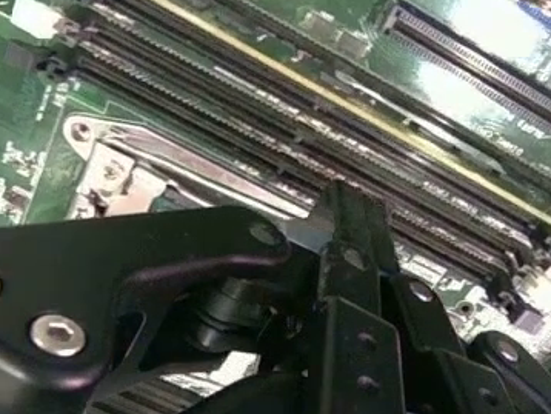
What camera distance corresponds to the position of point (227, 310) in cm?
10.9

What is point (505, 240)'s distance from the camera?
17.4 cm

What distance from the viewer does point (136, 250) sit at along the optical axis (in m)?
0.095

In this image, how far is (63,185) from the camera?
185mm

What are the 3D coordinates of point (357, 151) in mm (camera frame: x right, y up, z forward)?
(23, 15, 170)

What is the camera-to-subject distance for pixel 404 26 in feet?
0.480

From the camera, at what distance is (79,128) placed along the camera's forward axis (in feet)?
0.582

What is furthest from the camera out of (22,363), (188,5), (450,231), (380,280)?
(450,231)

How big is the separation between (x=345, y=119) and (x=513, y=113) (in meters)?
0.044

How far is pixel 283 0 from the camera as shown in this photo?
15.6 cm

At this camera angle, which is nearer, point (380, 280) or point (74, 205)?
point (380, 280)

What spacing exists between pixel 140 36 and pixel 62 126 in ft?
0.120

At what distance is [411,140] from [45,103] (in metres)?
0.101

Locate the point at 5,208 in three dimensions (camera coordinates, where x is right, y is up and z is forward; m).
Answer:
(-0.082, -0.001, 0.190)

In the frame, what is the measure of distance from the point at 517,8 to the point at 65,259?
0.407 ft

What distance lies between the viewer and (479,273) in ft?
0.588

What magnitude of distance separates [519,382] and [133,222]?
0.075 metres

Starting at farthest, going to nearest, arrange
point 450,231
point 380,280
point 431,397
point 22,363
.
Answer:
point 450,231 → point 380,280 → point 431,397 → point 22,363

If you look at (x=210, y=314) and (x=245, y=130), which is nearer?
(x=210, y=314)

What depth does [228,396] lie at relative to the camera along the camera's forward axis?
3.21 inches

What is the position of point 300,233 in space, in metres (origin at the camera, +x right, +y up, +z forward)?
(0.006, -0.006, 0.135)

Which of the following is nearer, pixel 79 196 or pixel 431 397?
pixel 431 397

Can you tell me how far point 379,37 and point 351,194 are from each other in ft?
0.134
